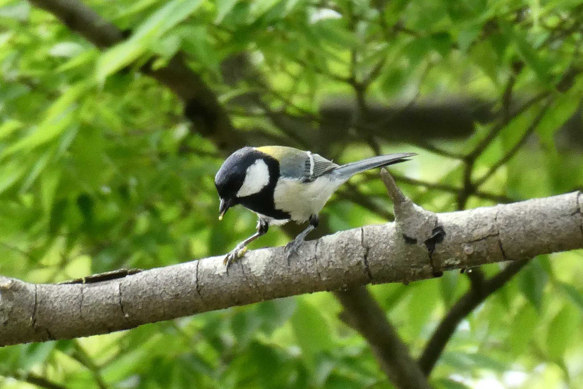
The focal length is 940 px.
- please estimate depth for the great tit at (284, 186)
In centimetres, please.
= 58.1
